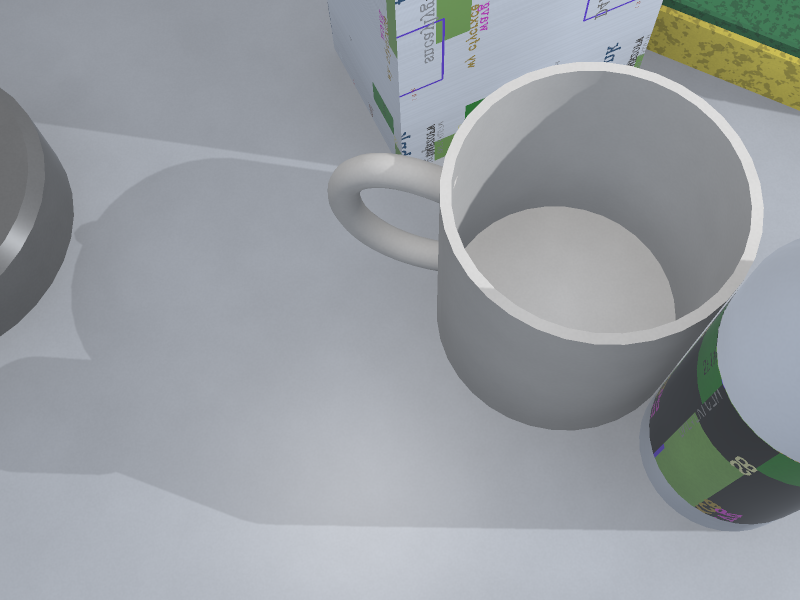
what is distance of the mug @ (573, 237) to the camera
A rough figure will do.

about 32 cm

Report the depth value at the point at (536, 167). A rough figure will do.

about 30 cm

Estimate the distance between the camera and the point at (395, 294). A rough figure will do.

about 32 cm

Camera-to-point at (26, 221) range? A rough figure will do.

about 30 cm

how far away is the point at (527, 306) from the camera in this shot
A rough figure will do.

about 31 cm

Can you estimate how far the mug @ (573, 237) is from the point at (536, 167)? A rough figure will do.

about 3 cm

